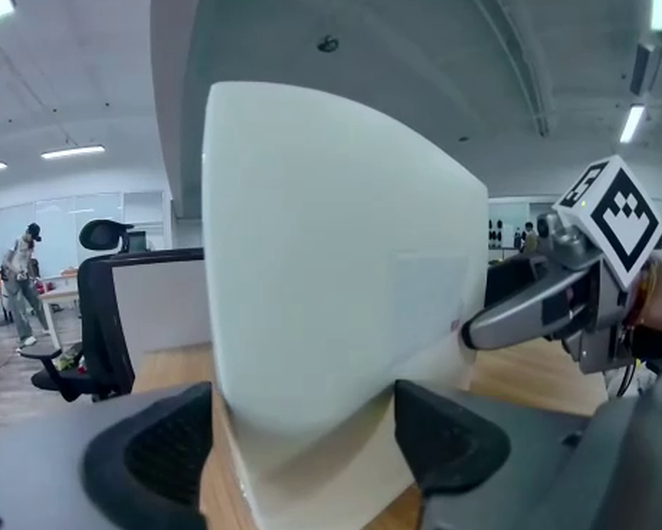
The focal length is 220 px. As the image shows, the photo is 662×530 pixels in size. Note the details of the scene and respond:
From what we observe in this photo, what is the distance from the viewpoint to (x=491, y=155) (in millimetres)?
4049

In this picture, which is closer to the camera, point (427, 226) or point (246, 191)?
point (246, 191)

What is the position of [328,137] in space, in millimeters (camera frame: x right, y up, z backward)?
(0, 46, -72)

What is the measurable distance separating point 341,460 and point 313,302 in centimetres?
8.3

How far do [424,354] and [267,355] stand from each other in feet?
0.28

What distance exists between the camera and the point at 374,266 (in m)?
0.09

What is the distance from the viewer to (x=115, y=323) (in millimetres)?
379

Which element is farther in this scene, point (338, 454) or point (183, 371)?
point (183, 371)

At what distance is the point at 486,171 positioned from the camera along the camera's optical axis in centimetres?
460.7

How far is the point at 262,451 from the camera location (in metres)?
0.06

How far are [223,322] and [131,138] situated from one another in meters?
4.86

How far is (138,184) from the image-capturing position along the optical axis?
333.0 cm

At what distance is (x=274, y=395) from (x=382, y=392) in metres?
0.05

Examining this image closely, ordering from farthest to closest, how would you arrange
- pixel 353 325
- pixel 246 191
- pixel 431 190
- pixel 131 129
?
pixel 131 129, pixel 431 190, pixel 353 325, pixel 246 191

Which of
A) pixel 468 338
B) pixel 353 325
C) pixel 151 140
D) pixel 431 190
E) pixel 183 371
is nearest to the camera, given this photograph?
pixel 353 325

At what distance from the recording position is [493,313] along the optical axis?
0.13 meters

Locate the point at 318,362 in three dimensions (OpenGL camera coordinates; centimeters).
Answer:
(-0.4, -3.5, -7.4)

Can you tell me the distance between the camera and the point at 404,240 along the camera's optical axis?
4.01 inches

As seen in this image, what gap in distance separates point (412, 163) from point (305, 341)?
96 mm

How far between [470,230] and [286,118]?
0.15 metres

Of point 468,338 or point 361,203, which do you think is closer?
point 361,203

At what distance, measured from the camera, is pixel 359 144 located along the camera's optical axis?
0.270 feet

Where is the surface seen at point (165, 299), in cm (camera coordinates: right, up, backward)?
(-41.0, -8.3, -44.4)
